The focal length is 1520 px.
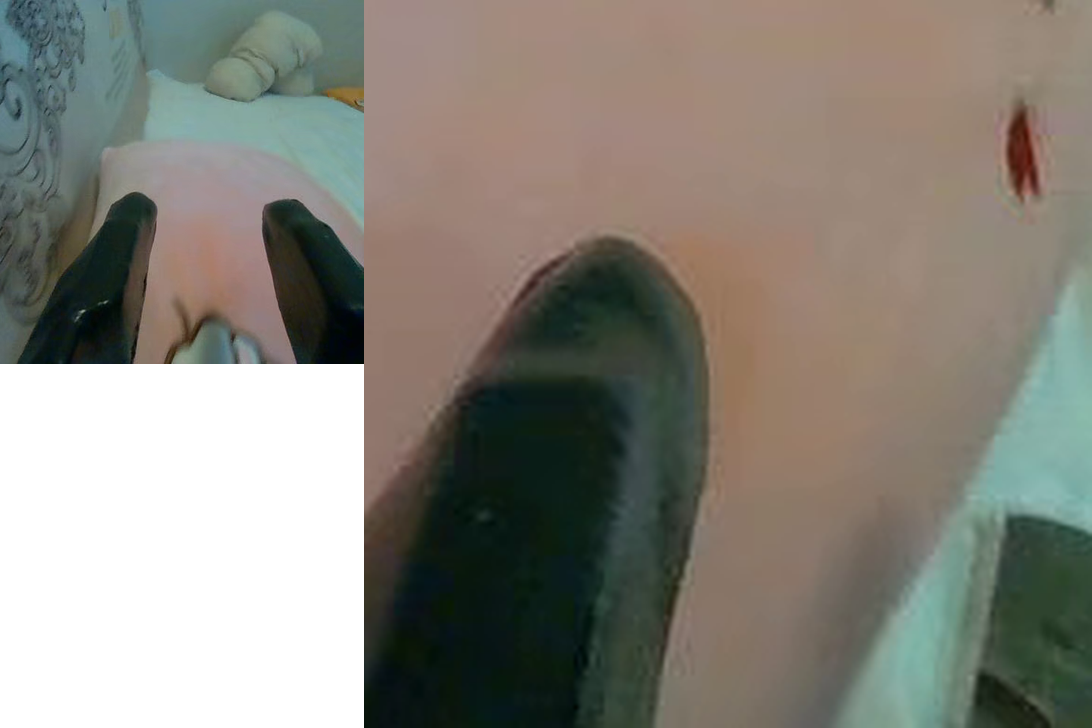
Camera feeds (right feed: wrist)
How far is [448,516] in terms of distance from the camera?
7.0cm

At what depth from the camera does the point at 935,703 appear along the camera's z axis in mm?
272

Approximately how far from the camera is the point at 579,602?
6.5cm

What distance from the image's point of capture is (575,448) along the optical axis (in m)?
0.07

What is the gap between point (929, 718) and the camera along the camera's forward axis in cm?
27.1
